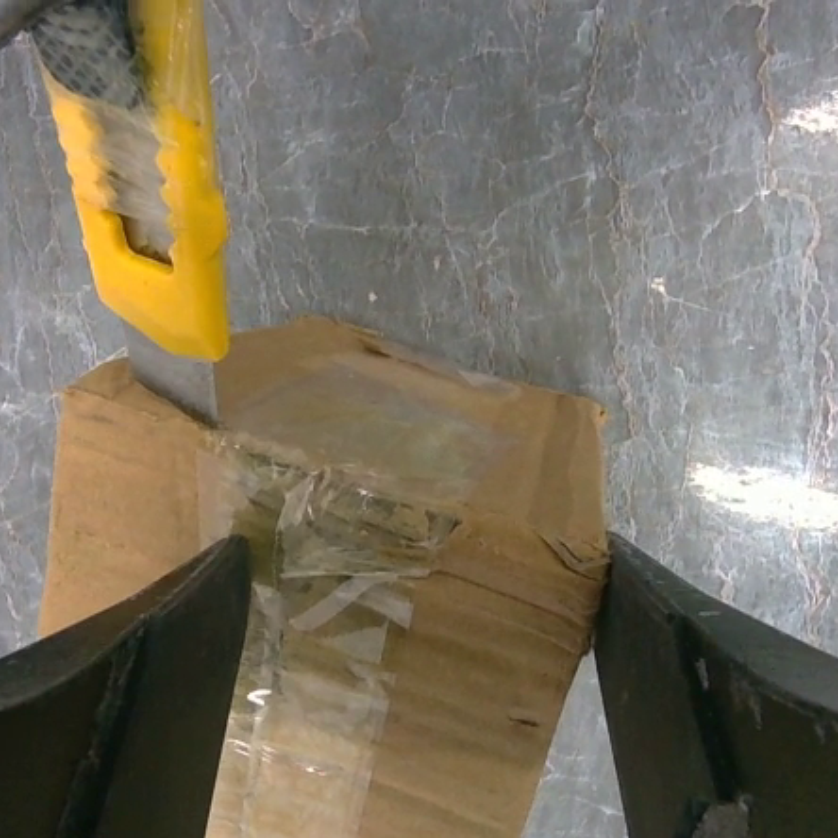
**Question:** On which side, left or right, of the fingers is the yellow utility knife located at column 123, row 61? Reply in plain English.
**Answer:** The yellow utility knife located at column 123, row 61 lies to the gripper's left.

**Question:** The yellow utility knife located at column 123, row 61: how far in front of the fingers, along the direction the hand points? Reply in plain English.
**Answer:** The approach-axis offset between the TCP and the yellow utility knife located at column 123, row 61 is 0.017 m.

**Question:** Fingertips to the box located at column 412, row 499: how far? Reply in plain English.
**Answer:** The box located at column 412, row 499 sits 0.023 m from the gripper's fingertips.

